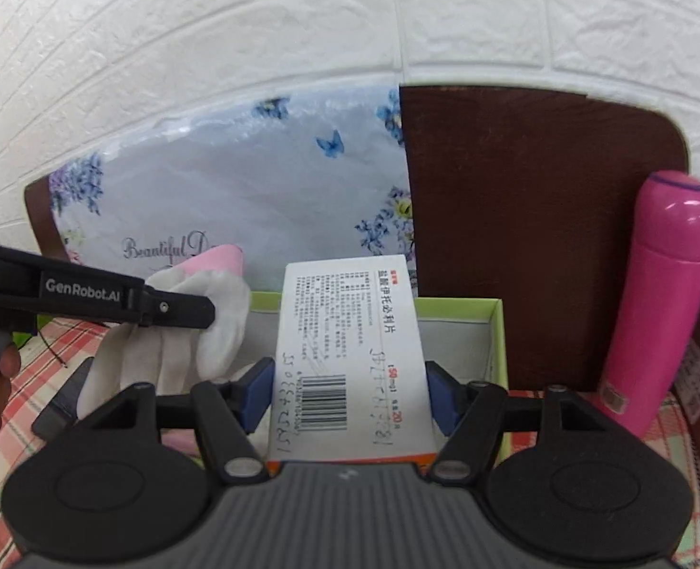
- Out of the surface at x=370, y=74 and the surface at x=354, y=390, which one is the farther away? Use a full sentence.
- Between the surface at x=370, y=74 and the surface at x=354, y=390, the object deeper in the scene is the surface at x=370, y=74.
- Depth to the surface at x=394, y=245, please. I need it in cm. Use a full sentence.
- Relative to the camera, the surface at x=394, y=245 sits at a depth of 25.6 centimeters.
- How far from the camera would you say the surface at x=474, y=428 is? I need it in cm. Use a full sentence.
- The surface at x=474, y=428 lies at roughly 7.1 centimeters from the camera.
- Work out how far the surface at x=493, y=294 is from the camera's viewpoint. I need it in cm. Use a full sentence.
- The z-distance from the camera to the surface at x=493, y=294 is 25.2 centimeters.
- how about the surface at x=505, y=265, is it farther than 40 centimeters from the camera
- no
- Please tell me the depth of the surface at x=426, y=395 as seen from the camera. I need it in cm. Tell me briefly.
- The surface at x=426, y=395 is at a depth of 12.6 centimeters.
